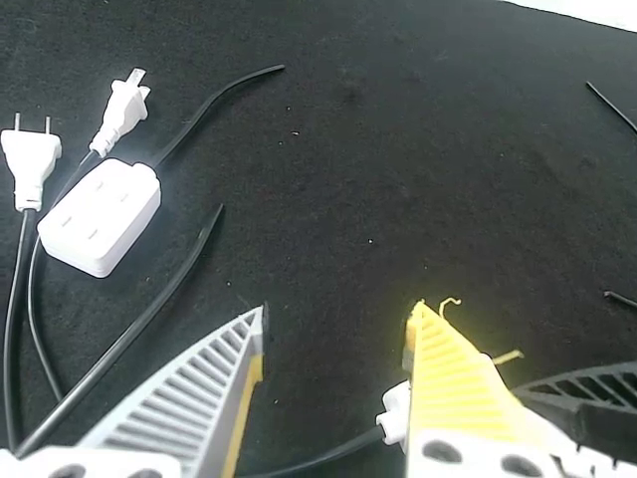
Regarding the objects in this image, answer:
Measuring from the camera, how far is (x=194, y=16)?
11.83 inches

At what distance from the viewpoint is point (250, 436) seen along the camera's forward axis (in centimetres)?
17.9

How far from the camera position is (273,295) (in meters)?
0.211

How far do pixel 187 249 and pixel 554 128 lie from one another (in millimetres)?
274

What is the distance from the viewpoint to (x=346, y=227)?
0.241 m

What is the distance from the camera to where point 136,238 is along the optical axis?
0.204 metres

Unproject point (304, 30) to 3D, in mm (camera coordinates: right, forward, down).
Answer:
(-2, 321, -144)

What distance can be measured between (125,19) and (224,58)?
0.065 metres

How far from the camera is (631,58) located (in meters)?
0.409

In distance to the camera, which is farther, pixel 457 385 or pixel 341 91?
pixel 341 91

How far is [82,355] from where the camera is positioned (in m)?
0.179

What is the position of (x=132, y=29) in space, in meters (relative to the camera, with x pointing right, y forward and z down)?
(-0.108, 0.280, -0.126)

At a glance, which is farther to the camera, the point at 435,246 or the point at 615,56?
the point at 615,56

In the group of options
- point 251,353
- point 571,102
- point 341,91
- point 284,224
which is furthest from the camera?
point 571,102

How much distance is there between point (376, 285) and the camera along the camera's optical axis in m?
0.227

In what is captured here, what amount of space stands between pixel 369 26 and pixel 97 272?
266mm

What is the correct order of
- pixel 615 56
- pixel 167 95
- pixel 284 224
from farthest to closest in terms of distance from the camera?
pixel 615 56 → pixel 167 95 → pixel 284 224

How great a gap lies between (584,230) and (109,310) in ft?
0.892

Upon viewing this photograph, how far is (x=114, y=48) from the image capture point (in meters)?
0.268

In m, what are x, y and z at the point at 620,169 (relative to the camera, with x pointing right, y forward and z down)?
(0.221, 0.320, -0.046)

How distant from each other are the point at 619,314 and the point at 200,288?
0.229m

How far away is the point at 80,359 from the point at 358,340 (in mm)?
117

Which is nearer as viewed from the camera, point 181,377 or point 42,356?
point 181,377
